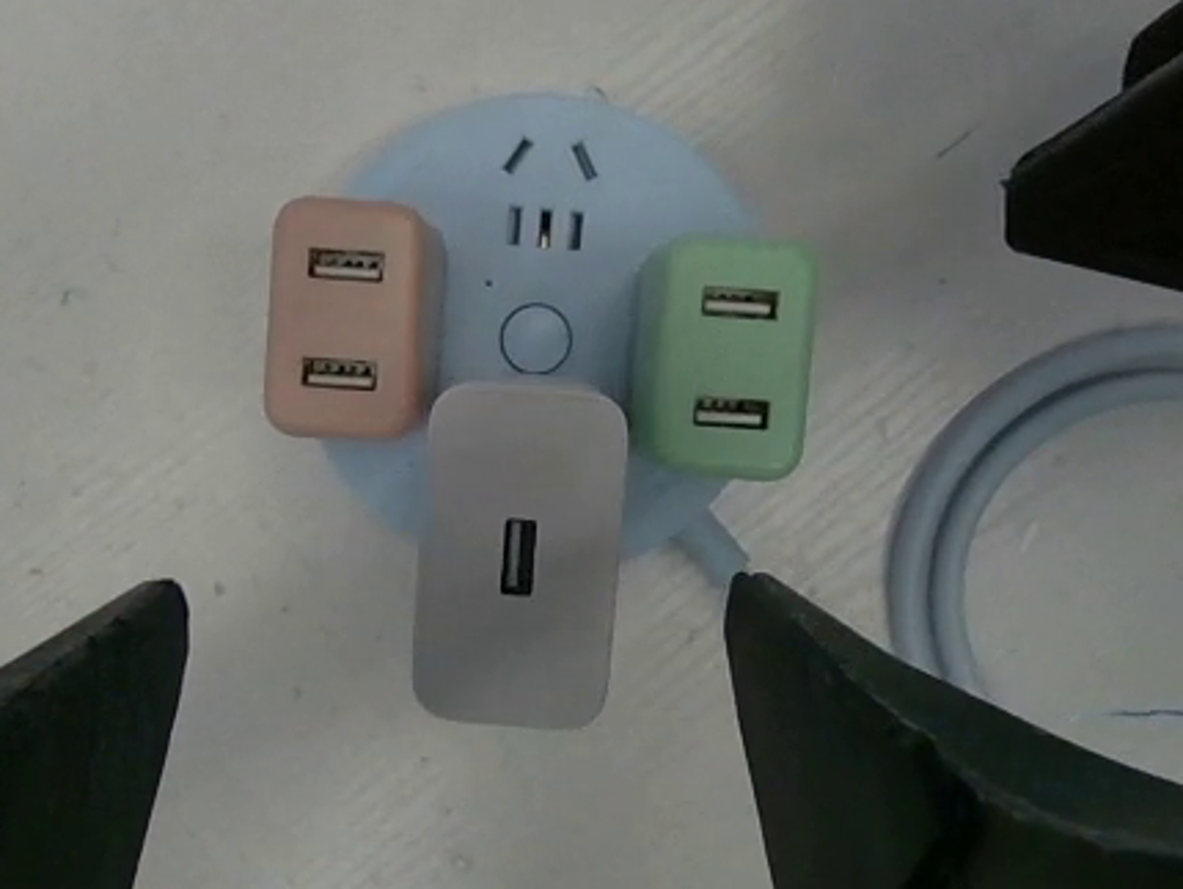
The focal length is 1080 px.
For an observer opposite the camera and looking at it, does the round blue socket appear to the left of the tan plug at (350,315)?
Answer: yes
Is the strip of image to the left of the tan plug at (350,315) narrower than the strip to its right?
Answer: yes
Sweeping a vertical line from the image's left edge toward its right, would it reach the green plug at (730,359) before the grey plug at (518,557)?
Answer: no
Moving at the same steady speed straight from the camera, which could the gripper reach first, the grey plug at (518,557) or the round blue socket?
Answer: the grey plug
Tapping the green plug at (730,359) on its left side as the camera sees it: will that move the green plug at (730,359) away from the grey plug at (518,557)?
Answer: yes
